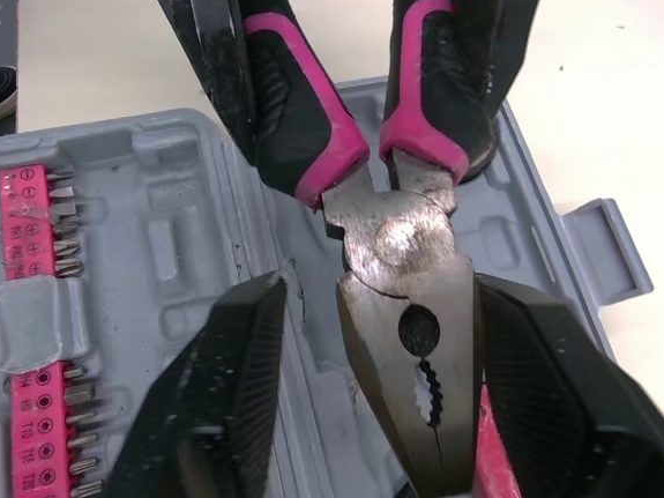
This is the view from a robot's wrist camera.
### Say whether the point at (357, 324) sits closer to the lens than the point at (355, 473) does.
yes

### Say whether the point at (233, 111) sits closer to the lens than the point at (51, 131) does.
yes

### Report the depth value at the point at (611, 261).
around 6.8 inches

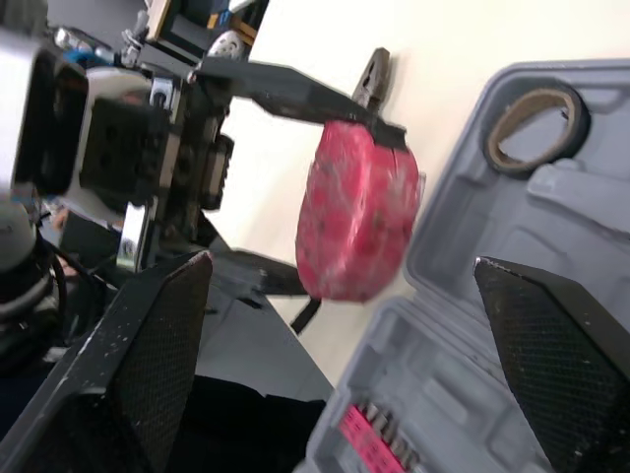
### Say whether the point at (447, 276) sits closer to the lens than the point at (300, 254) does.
no

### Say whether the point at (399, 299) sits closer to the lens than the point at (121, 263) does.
no

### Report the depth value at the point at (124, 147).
around 5.4 inches

